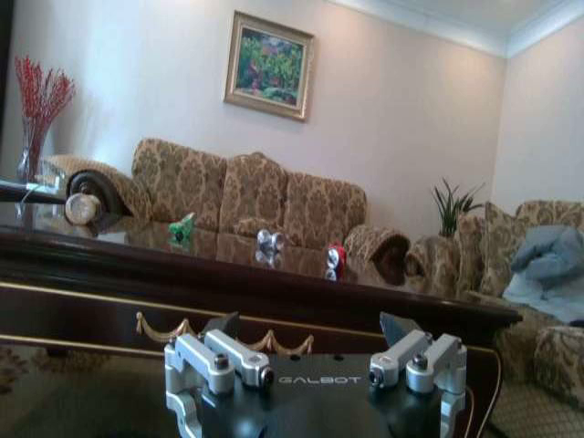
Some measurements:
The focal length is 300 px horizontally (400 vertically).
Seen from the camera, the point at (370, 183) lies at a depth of 313.7 centimeters.
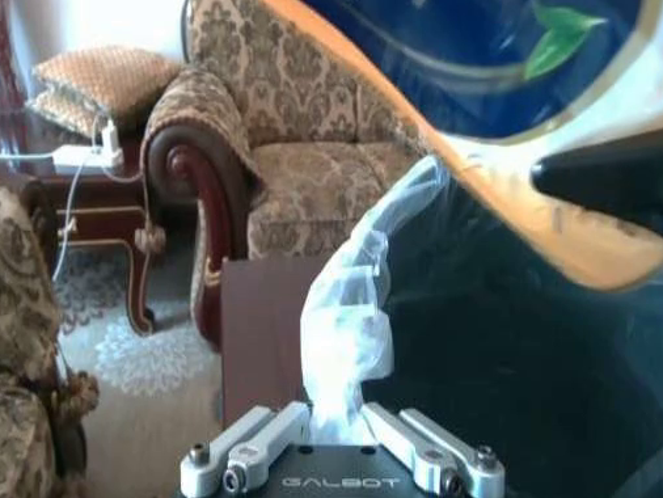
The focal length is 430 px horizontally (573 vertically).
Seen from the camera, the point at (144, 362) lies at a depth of 150.8 centimeters.
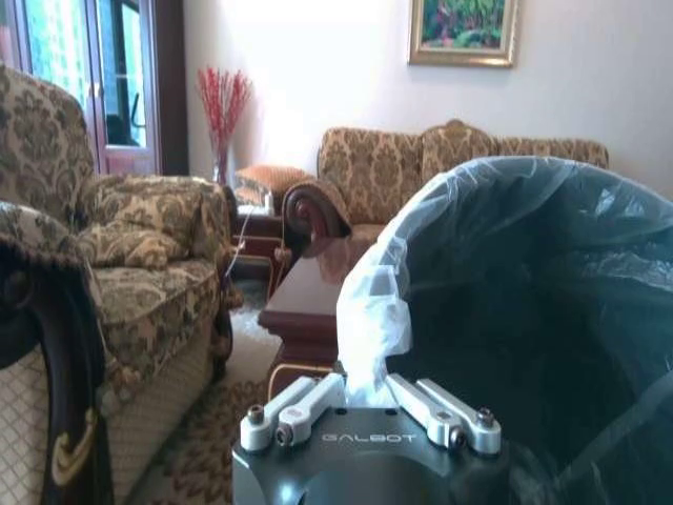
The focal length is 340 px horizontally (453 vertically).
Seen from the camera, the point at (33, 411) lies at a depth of 68.8 centimeters.
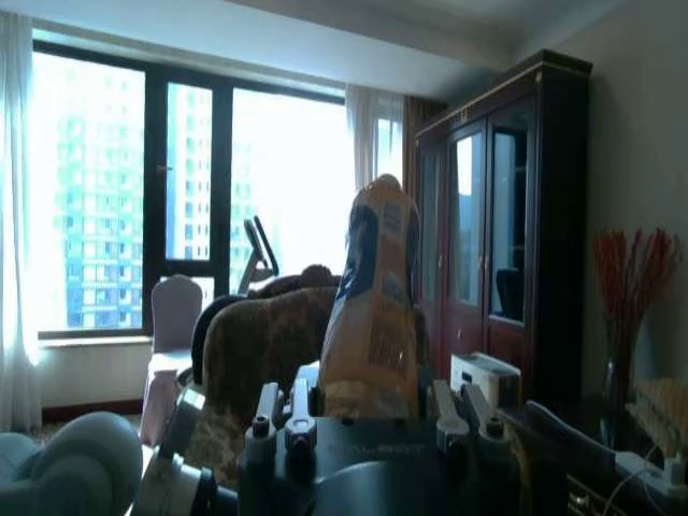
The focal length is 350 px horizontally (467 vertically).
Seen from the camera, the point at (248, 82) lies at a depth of 346.5 centimeters.
